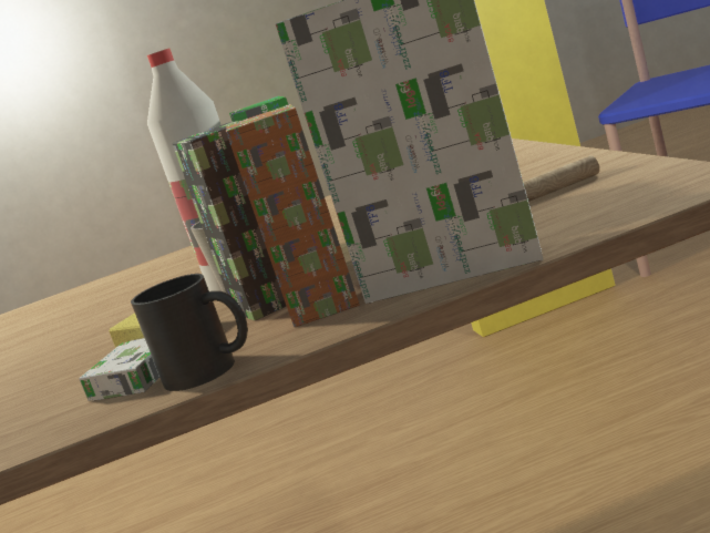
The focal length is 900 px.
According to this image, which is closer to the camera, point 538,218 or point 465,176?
point 465,176

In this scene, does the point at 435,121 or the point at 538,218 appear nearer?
the point at 435,121

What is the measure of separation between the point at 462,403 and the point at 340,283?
1.230 meters

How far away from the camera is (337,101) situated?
0.862 metres

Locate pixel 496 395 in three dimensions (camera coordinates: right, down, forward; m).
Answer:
(0.323, 0.294, 2.071)

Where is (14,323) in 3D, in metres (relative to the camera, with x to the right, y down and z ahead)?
(-0.530, 0.088, 1.369)

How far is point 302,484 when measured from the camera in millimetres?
1935

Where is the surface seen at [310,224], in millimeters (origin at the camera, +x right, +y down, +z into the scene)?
(-44, -42, 897)

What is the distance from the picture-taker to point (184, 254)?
147.1 cm

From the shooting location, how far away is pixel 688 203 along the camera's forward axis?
0.916 meters

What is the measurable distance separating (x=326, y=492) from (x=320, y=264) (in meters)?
1.076

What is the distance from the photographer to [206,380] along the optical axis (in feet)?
2.757

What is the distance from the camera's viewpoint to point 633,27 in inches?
103.17

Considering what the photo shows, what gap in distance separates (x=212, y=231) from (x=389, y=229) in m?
0.214

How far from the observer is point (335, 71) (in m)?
0.854

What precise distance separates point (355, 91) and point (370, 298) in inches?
8.28

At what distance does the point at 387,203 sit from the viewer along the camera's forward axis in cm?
88.7

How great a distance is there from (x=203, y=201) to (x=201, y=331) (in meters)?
0.194

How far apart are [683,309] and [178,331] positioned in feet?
5.519

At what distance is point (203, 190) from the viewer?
0.958 metres
